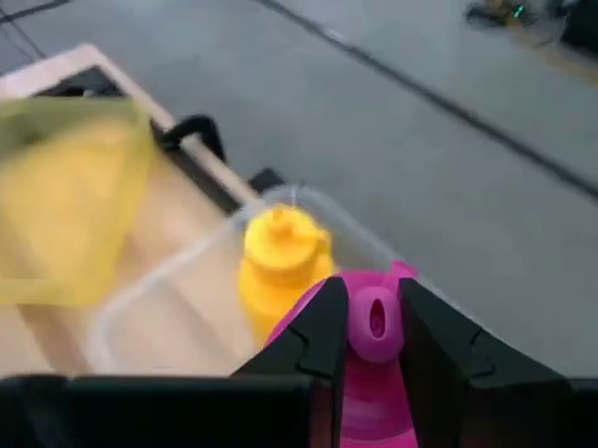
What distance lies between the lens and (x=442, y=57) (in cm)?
216.5

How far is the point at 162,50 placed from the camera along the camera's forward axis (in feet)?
7.432

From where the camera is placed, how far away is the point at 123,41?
232.7cm

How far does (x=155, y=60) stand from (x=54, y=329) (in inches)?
82.45

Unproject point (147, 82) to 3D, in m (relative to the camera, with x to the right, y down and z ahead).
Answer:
(-0.754, -0.710, 2.104)

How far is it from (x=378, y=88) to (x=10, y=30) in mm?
2077

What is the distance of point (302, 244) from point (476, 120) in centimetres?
187.8

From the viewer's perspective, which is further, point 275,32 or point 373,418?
point 275,32

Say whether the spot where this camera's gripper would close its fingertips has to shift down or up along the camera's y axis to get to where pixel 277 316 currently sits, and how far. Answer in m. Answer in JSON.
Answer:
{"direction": "down", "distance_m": 0.045}

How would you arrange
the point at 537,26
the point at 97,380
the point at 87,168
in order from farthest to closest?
the point at 537,26 → the point at 87,168 → the point at 97,380

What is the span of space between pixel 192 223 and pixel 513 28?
2601 mm

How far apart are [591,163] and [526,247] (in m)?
0.594

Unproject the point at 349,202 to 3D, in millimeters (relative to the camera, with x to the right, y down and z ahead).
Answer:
(204, -87, 1608)

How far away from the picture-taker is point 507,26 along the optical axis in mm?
2340

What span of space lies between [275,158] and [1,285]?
1419 millimetres

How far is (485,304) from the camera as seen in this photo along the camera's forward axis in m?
1.320

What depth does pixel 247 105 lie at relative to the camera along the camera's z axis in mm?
1978

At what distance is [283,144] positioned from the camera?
180.9 cm

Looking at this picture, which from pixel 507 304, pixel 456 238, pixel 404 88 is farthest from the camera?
pixel 404 88

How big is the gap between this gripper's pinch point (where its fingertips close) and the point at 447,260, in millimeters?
1422

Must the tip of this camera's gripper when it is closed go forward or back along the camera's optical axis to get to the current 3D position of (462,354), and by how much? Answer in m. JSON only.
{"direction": "back", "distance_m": 0.045}

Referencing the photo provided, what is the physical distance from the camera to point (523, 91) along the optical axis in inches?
77.61

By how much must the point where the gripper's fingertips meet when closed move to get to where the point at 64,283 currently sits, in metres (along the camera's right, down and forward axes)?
(-0.236, 0.035, 0.284)

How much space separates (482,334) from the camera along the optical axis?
0.069 metres

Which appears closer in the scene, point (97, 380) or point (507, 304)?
point (97, 380)

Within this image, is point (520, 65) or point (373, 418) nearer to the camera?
point (373, 418)

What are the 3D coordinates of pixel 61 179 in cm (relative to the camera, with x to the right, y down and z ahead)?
(-30.4, -5.7, 54.7)
